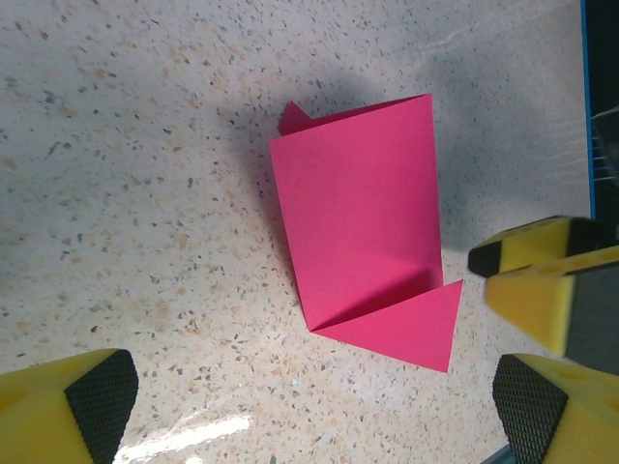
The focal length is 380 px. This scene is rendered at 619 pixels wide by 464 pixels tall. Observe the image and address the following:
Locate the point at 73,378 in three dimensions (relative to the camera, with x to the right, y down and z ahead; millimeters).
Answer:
(-46, 29, 73)

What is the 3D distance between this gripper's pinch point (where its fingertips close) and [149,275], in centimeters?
8.2

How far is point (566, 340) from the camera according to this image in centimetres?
15.4

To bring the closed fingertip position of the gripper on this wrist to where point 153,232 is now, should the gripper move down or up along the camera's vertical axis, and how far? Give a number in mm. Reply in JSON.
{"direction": "up", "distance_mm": 34}

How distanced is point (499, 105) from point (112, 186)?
0.37 metres

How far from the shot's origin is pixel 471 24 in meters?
0.34

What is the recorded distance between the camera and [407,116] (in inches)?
7.05

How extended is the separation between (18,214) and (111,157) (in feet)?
0.11

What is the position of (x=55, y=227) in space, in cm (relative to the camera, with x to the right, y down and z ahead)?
(-8.4, -0.1, 12.4)

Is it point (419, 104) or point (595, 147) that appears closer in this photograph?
point (419, 104)

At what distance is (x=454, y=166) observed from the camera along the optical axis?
11.93 inches

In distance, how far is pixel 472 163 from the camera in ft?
1.07

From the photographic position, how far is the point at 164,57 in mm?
151

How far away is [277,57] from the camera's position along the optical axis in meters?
0.19

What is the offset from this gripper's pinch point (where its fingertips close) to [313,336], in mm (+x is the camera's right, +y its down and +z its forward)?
(1, 20, 102)

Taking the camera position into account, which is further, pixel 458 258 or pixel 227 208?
pixel 458 258

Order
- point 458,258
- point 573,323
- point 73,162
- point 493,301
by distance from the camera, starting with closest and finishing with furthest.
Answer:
point 73,162, point 573,323, point 493,301, point 458,258

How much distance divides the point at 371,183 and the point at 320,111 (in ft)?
0.18

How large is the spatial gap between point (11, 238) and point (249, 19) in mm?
138

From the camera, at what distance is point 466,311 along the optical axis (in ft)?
0.99

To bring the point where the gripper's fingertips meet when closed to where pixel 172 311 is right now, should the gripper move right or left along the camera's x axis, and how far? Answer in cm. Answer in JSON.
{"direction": "left", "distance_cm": 5.5}

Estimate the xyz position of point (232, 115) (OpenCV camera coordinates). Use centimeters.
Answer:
(-3.5, -5.3, 17.1)

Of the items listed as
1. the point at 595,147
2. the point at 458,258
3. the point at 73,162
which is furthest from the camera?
the point at 595,147

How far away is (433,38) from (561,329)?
0.24m

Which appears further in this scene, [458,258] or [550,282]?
[458,258]

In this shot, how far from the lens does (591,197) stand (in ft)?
2.02

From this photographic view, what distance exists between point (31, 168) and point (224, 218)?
71 millimetres
